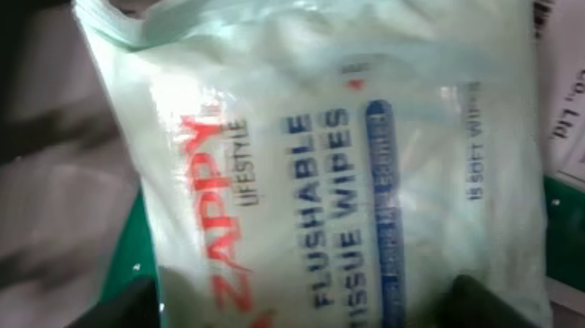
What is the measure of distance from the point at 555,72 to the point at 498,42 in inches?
0.93

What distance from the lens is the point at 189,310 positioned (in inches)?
3.32

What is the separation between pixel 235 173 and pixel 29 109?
0.058 metres

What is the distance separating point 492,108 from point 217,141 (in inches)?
1.84

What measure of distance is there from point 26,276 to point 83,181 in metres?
0.028

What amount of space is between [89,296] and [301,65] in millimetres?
81

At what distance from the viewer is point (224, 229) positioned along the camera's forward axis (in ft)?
0.261

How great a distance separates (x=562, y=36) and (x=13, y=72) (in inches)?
4.45

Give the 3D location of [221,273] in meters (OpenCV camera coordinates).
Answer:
(-0.011, 0.017, 0.081)

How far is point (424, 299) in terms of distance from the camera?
87 mm

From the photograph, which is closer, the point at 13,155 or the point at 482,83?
the point at 482,83

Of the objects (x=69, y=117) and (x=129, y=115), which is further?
(x=69, y=117)

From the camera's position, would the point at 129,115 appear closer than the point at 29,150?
Yes

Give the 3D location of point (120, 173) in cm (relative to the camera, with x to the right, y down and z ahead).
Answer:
(-3.9, 0.2, 11.3)

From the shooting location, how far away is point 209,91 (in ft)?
0.245

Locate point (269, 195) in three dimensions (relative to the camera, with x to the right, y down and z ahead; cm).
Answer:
(-0.4, 0.5, 7.8)

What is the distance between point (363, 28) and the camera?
0.078 m

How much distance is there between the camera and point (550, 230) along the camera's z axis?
10.4 centimetres

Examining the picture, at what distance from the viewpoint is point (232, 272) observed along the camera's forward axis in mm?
81

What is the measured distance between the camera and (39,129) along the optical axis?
11.0cm

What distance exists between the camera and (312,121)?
0.250 ft
